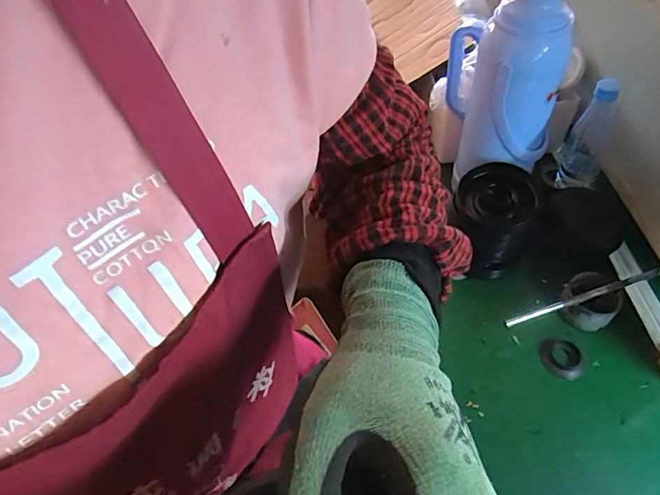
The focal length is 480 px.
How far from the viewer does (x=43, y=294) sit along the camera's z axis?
0.193 meters

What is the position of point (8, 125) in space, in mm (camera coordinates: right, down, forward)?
(-108, -41, 170)

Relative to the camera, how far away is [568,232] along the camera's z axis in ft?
2.330

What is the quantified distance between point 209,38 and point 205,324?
0.437ft

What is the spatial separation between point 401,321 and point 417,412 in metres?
0.053

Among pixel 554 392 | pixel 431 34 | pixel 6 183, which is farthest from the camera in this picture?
pixel 431 34

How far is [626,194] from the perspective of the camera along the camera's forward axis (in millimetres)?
708

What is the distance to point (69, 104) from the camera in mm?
182

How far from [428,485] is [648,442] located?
1.803 ft

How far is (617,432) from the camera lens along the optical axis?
1.943 feet

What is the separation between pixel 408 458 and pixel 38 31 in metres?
0.209

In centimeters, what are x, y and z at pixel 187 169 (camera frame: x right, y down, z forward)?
(-6.4, -3.5, 22.3)

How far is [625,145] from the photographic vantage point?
0.687m

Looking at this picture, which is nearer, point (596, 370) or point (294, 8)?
point (294, 8)

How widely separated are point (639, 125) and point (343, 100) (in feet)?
1.788

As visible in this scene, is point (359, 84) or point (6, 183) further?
point (359, 84)

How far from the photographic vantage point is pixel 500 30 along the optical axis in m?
0.604

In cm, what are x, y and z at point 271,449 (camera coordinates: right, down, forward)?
(-5.6, 19.6, 46.9)

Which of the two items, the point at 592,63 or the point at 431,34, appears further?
the point at 431,34

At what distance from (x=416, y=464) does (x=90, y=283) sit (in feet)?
0.509

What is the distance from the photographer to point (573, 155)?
744 mm

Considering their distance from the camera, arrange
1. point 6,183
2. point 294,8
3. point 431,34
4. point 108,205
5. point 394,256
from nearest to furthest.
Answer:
point 6,183
point 108,205
point 294,8
point 394,256
point 431,34

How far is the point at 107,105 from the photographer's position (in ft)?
0.631
